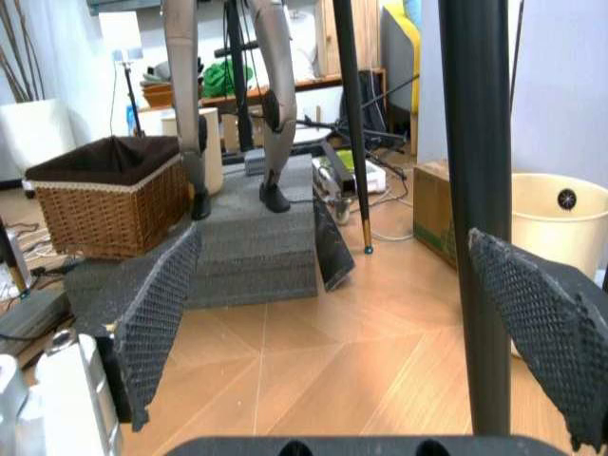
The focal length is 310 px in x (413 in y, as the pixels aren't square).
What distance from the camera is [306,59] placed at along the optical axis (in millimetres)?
2356

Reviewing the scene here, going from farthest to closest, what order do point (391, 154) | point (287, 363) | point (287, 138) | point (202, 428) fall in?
point (391, 154) > point (287, 138) > point (287, 363) > point (202, 428)

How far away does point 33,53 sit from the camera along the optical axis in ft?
7.506

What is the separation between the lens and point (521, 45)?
0.871 meters

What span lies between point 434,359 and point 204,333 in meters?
0.577

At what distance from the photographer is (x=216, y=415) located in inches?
24.62

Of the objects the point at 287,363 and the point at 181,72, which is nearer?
the point at 287,363

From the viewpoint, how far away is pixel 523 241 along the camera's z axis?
566mm

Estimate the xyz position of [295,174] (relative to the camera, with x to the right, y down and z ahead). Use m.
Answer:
(-0.029, -0.202, 1.478)

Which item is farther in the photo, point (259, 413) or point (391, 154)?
point (391, 154)

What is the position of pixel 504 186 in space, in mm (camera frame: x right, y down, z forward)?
(183, -30, 276)

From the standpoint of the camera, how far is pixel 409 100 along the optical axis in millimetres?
1856

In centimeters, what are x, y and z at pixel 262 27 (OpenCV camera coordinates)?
(-11.6, -44.8, 90.0)

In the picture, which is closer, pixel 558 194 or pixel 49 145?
pixel 558 194

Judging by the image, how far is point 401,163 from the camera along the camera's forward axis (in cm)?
181.6

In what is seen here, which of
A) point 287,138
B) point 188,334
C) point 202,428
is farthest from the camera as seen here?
point 287,138

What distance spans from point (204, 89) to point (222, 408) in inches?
73.86

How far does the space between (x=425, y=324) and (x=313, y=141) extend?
53.09 inches

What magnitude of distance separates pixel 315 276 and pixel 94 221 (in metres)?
0.676

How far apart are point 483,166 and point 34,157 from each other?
2.780m

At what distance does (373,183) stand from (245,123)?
78.8 cm

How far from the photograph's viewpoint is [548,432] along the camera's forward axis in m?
0.524

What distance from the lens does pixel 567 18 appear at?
0.745m
